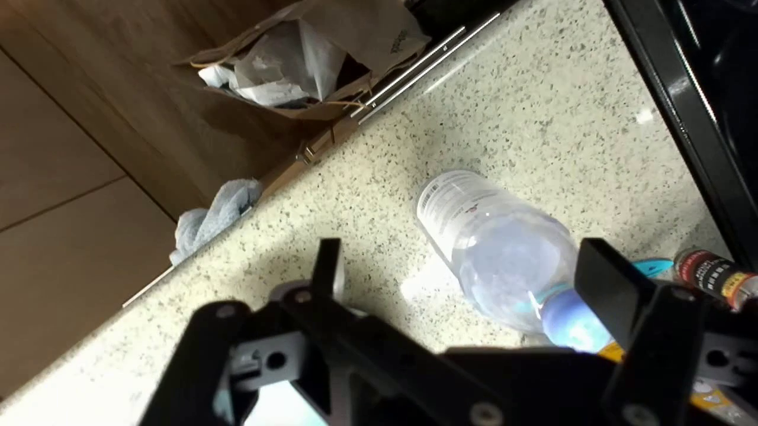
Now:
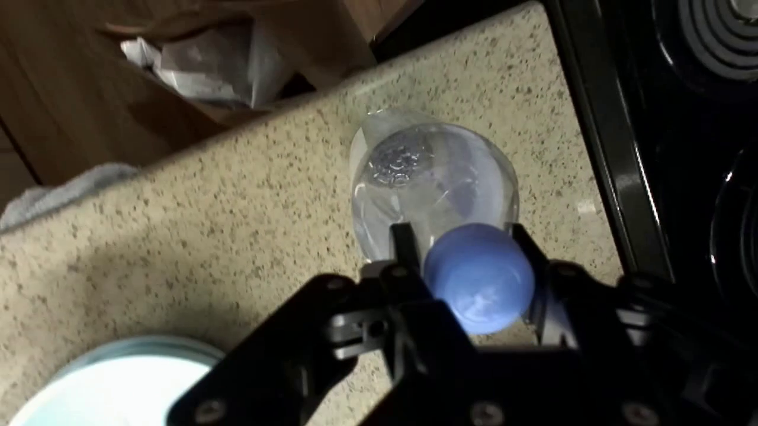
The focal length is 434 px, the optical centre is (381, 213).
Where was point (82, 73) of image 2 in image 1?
[158, 95]
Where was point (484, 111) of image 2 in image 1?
[544, 76]
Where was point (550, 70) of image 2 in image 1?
[600, 22]
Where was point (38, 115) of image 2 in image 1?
[134, 141]
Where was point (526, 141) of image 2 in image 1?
[587, 91]
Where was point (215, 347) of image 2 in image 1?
[358, 310]
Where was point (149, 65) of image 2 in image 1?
[225, 83]
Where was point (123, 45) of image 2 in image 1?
[200, 72]
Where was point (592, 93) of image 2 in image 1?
[643, 36]
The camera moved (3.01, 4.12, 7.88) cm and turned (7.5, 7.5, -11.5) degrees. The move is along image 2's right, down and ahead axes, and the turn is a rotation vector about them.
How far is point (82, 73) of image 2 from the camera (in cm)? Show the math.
Same point in image 1: (158, 95)
Lens distortion: small
Without the rotation = (158, 95) rotated by (-7.5, -7.5, 11.5) degrees = (115, 98)
Disparity in x = 115 − 82 = 33 px
Pixels from centre = 115 − 381 = -266 px
Depth = (focal length × move right − pixels from centre × move ahead) ÷ disparity = (434 × 3.01 − (-266) × 7.88) ÷ 33 = (1306.34 − (-2096.08)) ÷ 33 = 3402.42 ÷ 33 = 103.1 cm
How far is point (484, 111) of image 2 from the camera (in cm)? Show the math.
Same point in image 1: (544, 76)
Lens distortion: small
Without the rotation = (544, 76) rotated by (-7.5, -7.5, 11.5) degrees = (495, 167)
Disparity in y = 167 − 111 = 56 px
Pixels from centre = 167 − 213 = -46 px
Depth = (focal length × move down − pixels from centre × move ahead) ÷ disparity = (434 × 4.12 − (-46) × 7.88) ÷ 56 = (1788.08 − (-362.48)) ÷ 56 = 2150.56 ÷ 56 = 38.4 cm
